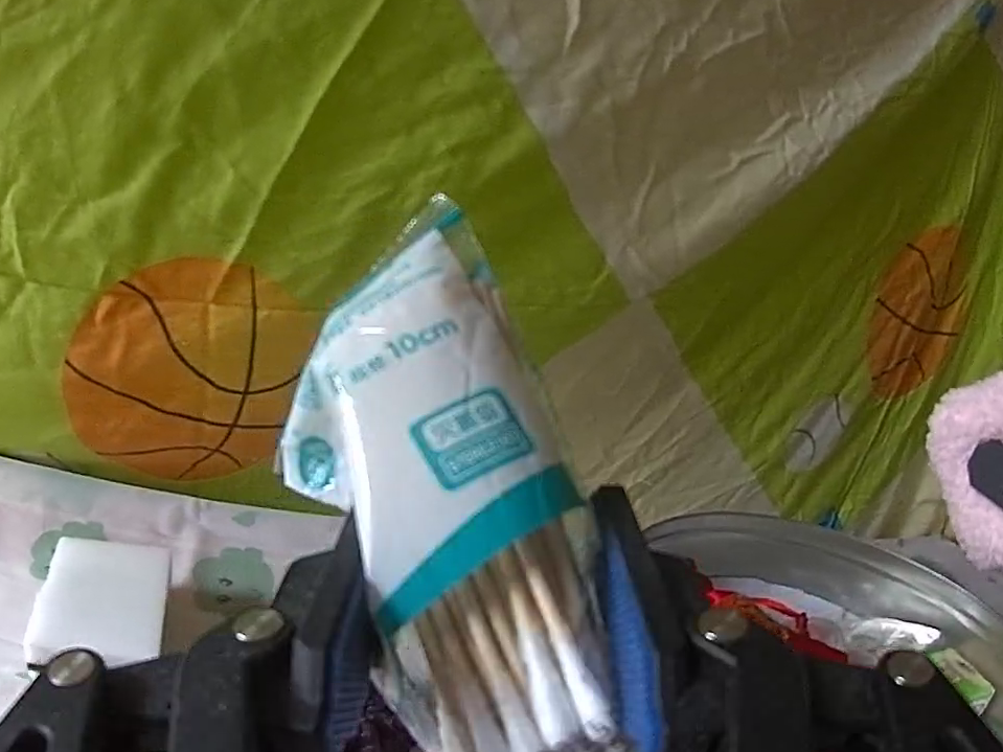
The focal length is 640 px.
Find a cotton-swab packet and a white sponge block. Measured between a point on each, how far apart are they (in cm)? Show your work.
Cotton-swab packet: pixel (418, 424), depth ≈ 10.5 cm
White sponge block: pixel (105, 594), depth ≈ 22.1 cm
Offset in the image plane ≈ 17.8 cm
Depth offset = 22.1 - 10.5 = 11.6 cm
Total distance = √(offset in the image plane² + depth offset²) = √(17.8² + 11.6²) = 21.2 cm
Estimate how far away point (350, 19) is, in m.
0.279
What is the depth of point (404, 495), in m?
0.100
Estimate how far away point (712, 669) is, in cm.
7.2
